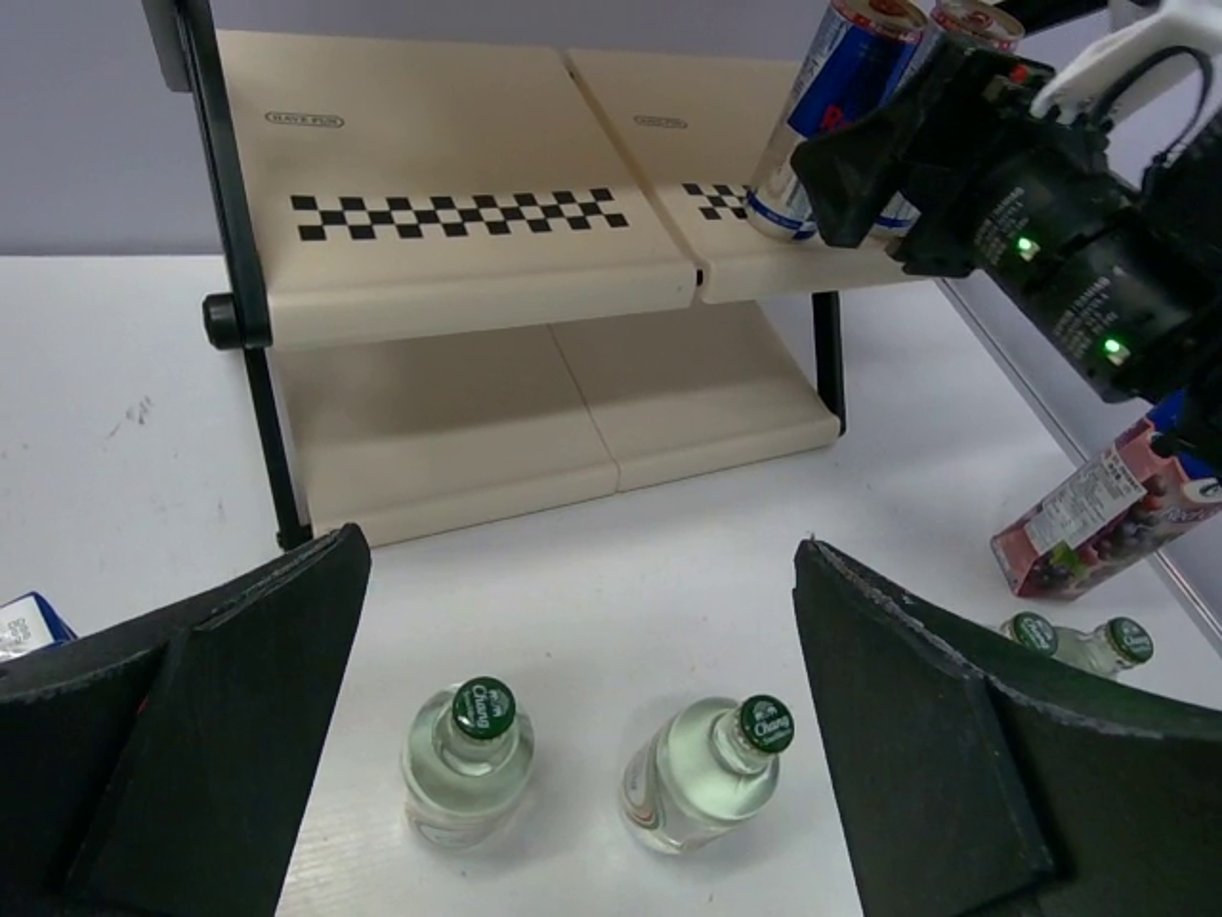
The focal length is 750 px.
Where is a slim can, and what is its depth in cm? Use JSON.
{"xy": [867, 39], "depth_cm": 37.8}
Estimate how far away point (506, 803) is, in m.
0.36
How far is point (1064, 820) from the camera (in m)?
0.06
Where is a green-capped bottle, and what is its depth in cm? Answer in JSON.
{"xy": [468, 749], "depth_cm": 32.1}
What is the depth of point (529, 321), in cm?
40.3
